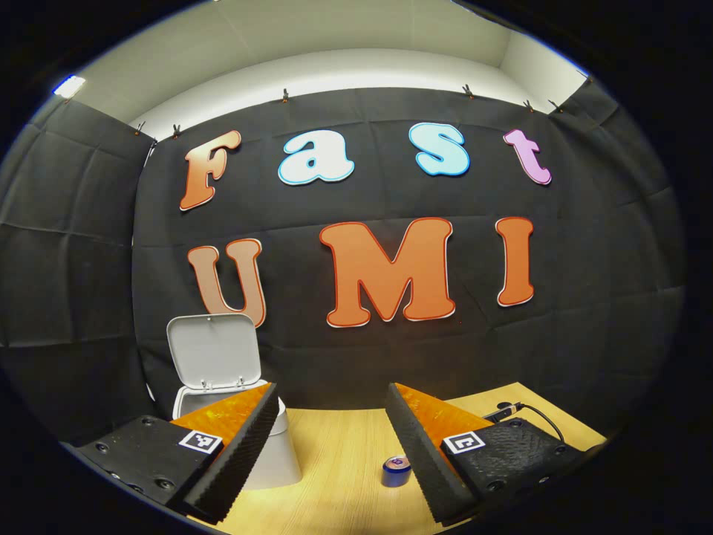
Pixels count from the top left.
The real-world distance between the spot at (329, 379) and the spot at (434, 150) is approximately 0.93m.
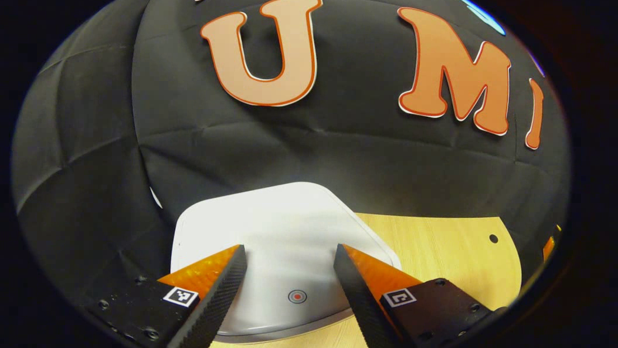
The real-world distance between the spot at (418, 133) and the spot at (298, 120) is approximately 0.31m.
